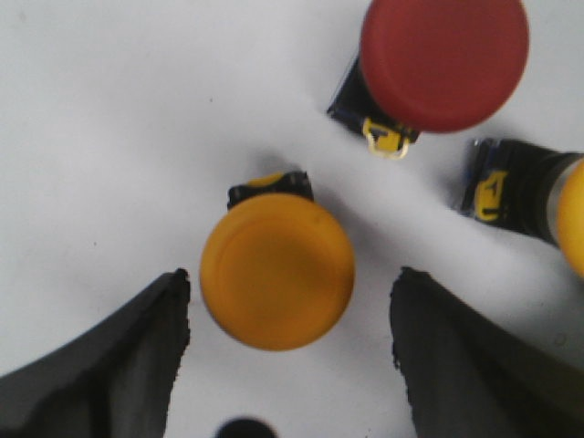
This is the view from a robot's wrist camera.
1. Before I do anything, I need to know how wide the yellow button at (x=276, y=274) is. Give it in cm.
Approx. 3.7 centimeters
